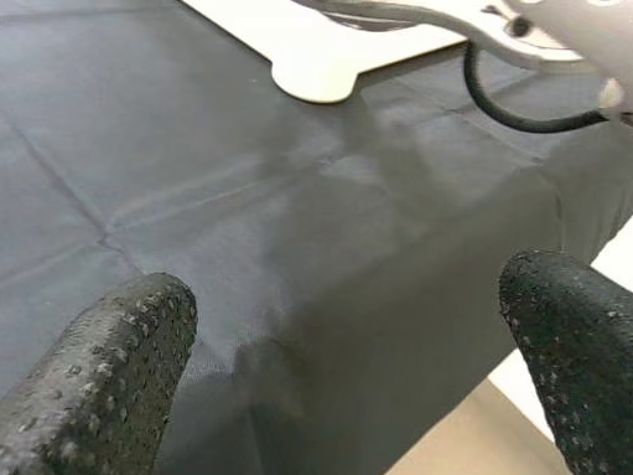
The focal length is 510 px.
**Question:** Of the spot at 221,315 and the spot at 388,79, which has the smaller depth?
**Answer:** The spot at 221,315

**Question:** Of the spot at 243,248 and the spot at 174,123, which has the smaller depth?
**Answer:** The spot at 243,248

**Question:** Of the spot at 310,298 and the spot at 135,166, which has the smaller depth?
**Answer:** The spot at 310,298

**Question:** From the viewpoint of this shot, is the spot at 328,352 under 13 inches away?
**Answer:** Yes

